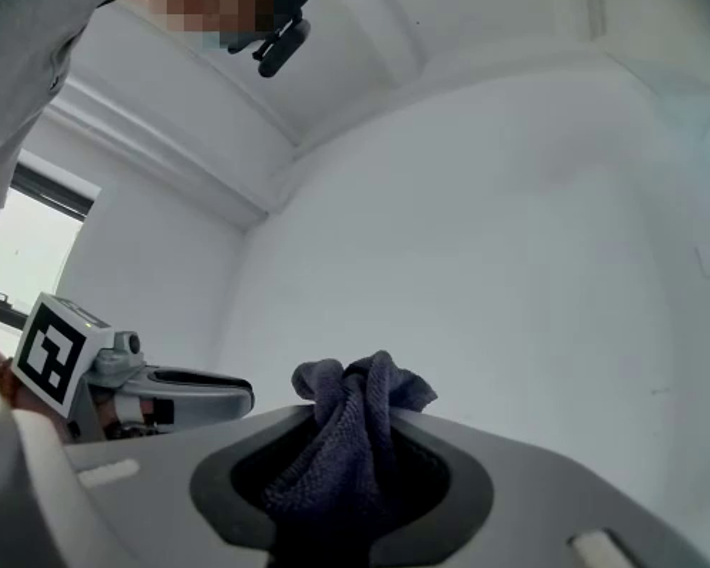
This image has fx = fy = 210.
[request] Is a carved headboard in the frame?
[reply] No
[request] Based on this photo, what's the distance between the surface at (438, 224) and the surface at (223, 132)?
[reply] Approximately 195.4 centimetres
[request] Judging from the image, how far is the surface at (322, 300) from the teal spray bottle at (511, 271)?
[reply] There isn't a teal spray bottle in this view.
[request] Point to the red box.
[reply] I can't tell, because I don't see any red box.
[request] Camera distance of the cloth?
[reply] Approximately 7.5 centimetres
